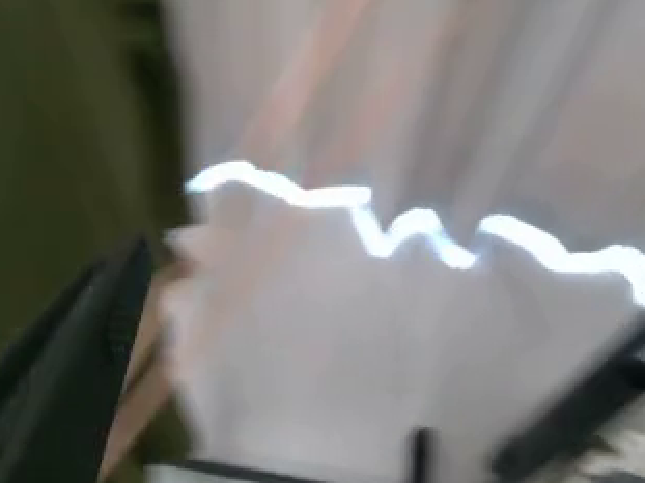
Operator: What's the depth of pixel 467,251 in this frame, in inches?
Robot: 53.3 inches
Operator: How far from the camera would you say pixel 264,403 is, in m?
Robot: 1.157 metres
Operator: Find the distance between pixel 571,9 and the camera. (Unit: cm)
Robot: 92.1 centimetres
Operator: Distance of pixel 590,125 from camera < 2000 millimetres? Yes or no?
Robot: yes
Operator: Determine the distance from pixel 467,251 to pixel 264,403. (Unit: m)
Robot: 0.512 metres
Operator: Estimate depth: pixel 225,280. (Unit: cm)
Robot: 127.6 centimetres
